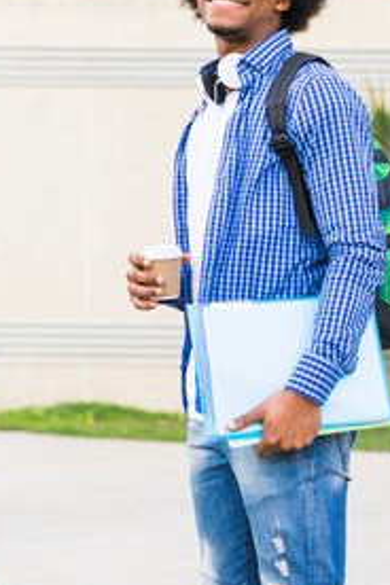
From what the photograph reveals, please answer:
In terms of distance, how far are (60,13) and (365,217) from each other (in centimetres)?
1711

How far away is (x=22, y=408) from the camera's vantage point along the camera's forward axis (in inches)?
771

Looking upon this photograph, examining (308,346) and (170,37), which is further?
(170,37)

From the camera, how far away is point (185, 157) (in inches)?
140

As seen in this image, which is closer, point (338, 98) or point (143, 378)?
point (338, 98)

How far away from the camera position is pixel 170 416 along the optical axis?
61.5ft

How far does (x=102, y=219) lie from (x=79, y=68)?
166 cm

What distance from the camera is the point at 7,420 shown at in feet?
57.4

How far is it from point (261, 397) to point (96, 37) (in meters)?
17.0

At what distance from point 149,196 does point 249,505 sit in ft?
54.3

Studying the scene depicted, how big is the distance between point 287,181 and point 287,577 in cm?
72

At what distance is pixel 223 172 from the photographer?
133 inches

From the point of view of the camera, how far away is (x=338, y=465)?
3301mm

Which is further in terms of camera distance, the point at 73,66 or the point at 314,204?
the point at 73,66

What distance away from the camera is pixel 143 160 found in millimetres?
19777

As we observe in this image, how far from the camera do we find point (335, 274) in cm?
323

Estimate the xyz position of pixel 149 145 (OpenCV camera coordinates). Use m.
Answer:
(-0.49, -1.60, 19.81)

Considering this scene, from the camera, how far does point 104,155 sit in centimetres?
1979

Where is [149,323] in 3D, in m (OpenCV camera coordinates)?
(-0.50, 0.33, 19.85)

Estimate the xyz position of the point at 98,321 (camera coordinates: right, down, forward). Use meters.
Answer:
(-1.04, 0.31, 19.75)

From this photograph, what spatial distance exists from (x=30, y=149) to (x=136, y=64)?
1.47 meters
